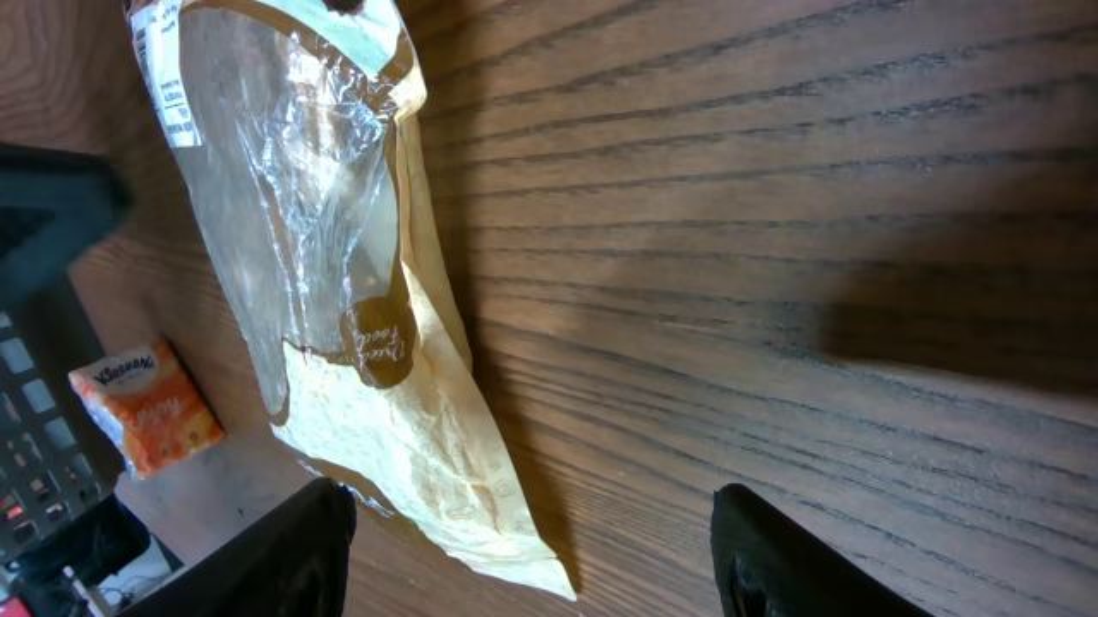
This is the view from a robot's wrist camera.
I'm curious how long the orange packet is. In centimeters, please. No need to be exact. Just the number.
7

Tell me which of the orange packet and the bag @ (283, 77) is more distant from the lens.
orange packet

